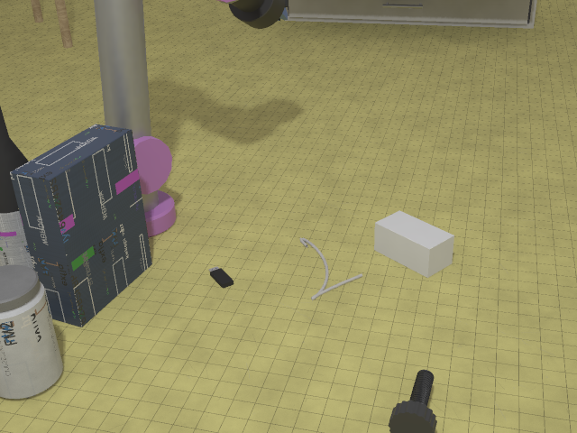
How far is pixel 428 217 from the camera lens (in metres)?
1.19

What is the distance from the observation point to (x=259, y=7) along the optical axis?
1.17 meters

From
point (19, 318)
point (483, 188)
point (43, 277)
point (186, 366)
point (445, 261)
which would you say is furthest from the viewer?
point (483, 188)

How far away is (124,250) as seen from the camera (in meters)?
1.02

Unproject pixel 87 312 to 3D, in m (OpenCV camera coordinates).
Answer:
(-0.269, 0.129, 0.967)

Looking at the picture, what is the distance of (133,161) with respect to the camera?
3.288 feet

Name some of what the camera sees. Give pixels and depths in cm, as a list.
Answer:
- box (414, 244): 103.0 cm
- bolt (415, 409): 74.3 cm

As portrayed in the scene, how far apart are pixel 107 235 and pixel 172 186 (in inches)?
14.05

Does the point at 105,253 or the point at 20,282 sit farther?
the point at 105,253

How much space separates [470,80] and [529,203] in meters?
0.64

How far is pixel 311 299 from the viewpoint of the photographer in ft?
3.28

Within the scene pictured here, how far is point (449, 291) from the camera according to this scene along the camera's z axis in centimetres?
100.3

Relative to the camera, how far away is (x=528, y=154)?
138.7 cm

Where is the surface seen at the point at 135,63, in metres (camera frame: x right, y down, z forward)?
(-0.225, -0.225, 1.060)

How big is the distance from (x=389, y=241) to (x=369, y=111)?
614 millimetres

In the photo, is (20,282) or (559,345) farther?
(559,345)

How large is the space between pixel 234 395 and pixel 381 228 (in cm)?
36.3

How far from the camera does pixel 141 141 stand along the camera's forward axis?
43.16 inches
